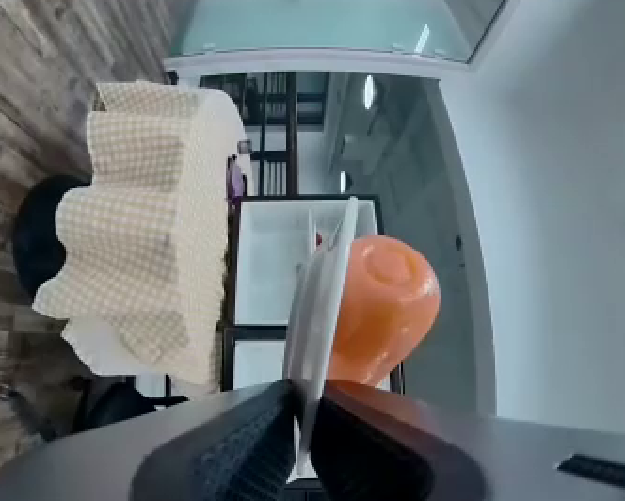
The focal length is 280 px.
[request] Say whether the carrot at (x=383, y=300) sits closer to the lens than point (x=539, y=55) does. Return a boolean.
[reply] True
